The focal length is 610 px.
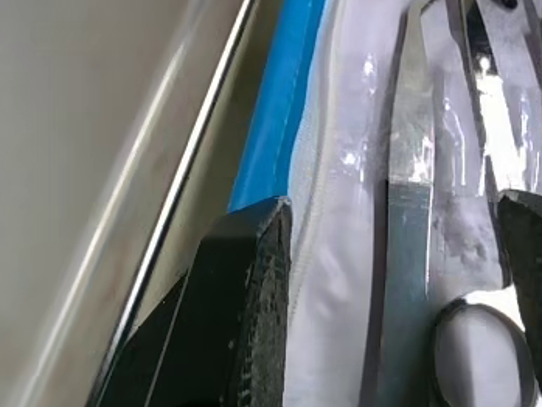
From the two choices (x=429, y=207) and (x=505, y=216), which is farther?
(x=429, y=207)

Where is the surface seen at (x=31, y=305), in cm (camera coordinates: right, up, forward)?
(-5.4, -2.3, 14.8)

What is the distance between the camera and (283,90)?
0.127 metres

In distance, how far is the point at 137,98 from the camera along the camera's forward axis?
0.174m

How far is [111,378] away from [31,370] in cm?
8.5

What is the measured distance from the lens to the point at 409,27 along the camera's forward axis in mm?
154

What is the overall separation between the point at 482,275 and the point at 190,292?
0.071 meters

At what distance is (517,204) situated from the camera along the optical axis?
9.0 centimetres

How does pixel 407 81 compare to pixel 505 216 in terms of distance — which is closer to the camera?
pixel 505 216

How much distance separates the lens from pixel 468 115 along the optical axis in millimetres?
140

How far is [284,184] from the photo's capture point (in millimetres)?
116

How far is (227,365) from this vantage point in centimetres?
6.3

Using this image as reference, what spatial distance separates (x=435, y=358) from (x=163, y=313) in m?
0.062

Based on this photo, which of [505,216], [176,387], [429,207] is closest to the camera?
[176,387]

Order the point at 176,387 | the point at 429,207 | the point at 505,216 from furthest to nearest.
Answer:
1. the point at 429,207
2. the point at 505,216
3. the point at 176,387

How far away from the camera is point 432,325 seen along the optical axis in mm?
116

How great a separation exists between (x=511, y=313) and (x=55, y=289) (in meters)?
0.102

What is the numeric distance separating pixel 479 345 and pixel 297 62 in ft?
0.231

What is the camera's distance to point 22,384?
14.1 centimetres

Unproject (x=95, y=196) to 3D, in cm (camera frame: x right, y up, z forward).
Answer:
(-4.4, 0.2, 15.9)

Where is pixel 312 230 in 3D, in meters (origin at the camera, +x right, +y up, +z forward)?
(0.009, -0.006, 0.127)

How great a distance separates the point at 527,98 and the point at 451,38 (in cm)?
2.6
